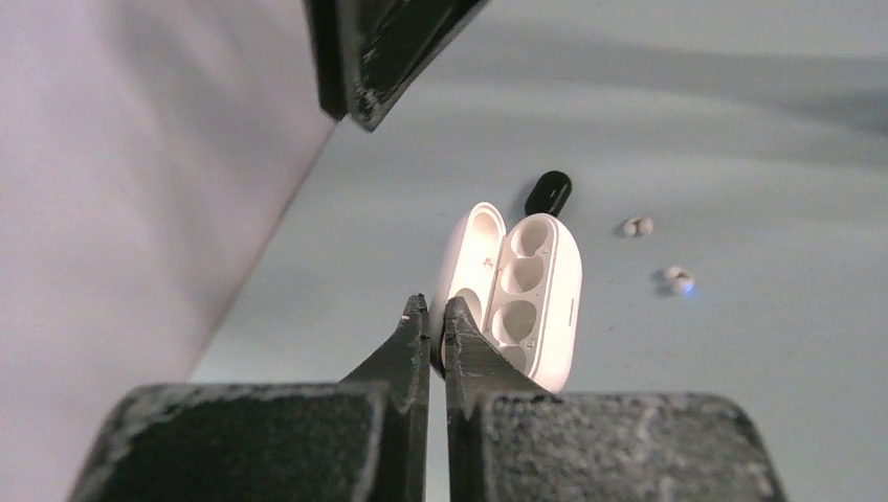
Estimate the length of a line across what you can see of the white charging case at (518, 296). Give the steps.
Actual size ≈ 4.6 cm
Edges: (438, 284), (577, 306)
Size in pixels = √((577 − 438)² + (306 − 284)²) = 141 px
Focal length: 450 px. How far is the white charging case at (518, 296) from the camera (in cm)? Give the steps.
Depth = focal length × actual size / size in pixels = 450 × 4.6 / 141 = 14.7 cm
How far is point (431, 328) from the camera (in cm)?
11.3
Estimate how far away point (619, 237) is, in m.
0.47
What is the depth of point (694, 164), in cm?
47.8
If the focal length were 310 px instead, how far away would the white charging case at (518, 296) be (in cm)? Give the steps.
Depth = focal length × actual size / size in pixels = 310 × 4.6 / 141 = 10.1 cm
